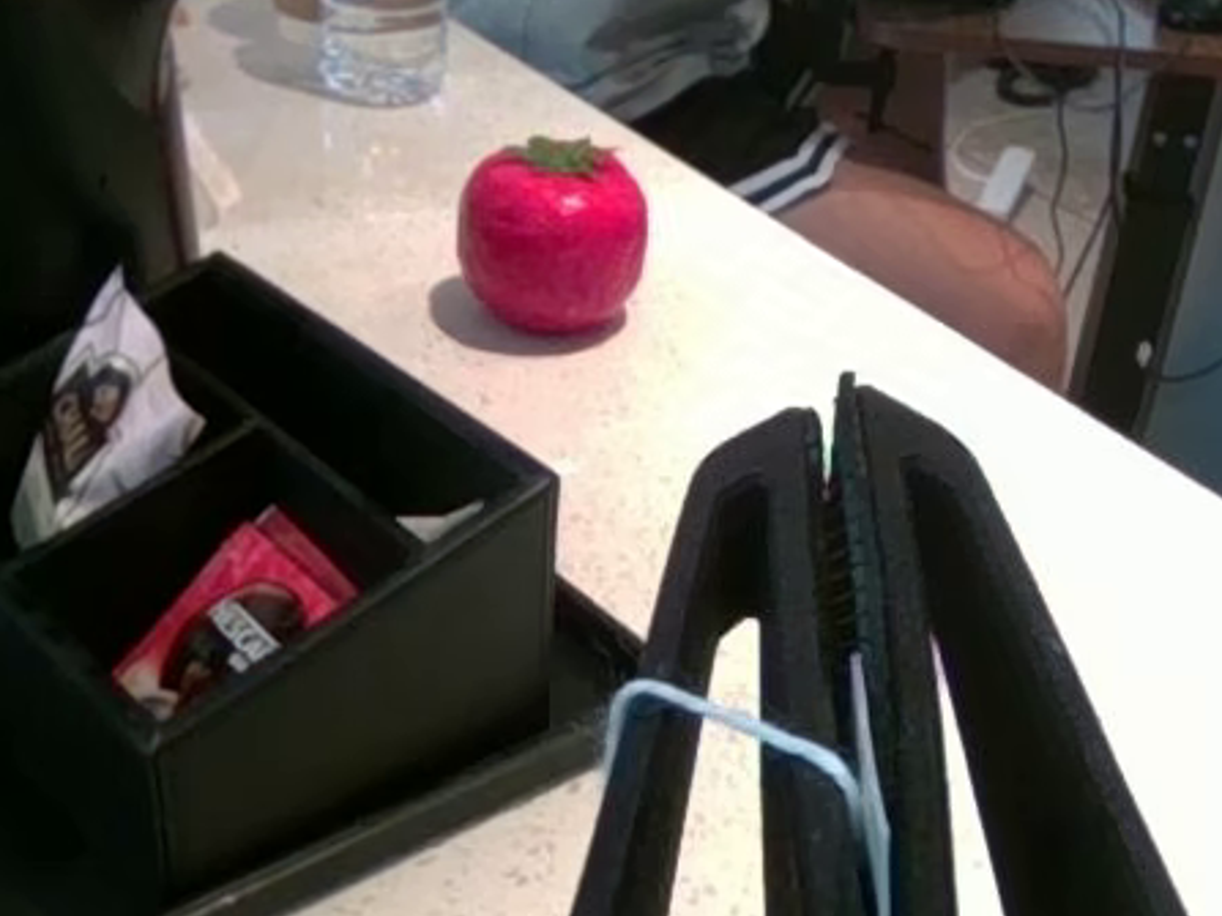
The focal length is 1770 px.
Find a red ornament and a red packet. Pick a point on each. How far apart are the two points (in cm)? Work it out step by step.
Red ornament: at (553, 203), depth: about 67.7 cm
Red packet: at (274, 586), depth: about 46.2 cm
Gap across the image: about 15.0 cm
Depth gap = 67.7 - 46.2 = 21.5 cm
Straight-line distance = sqrt(gap across the image^2 + depth gap^2) = sqrt(15.0^2 + 21.5^2) = 26.2 cm
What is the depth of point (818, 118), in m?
1.381
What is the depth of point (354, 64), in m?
0.895
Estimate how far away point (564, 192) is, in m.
0.679
